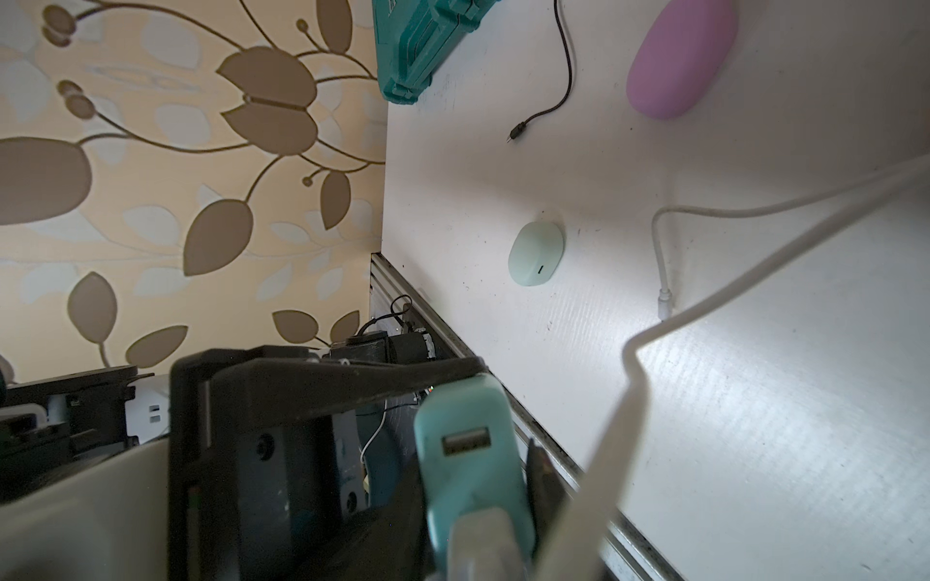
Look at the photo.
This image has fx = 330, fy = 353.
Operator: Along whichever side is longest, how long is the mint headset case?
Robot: ~0.062 m.
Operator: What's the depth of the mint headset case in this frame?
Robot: ~0.282 m.
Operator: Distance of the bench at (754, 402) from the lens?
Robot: ~0.181 m.
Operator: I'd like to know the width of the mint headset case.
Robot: ~0.043 m.
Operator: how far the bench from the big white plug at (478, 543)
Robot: ~0.192 m.
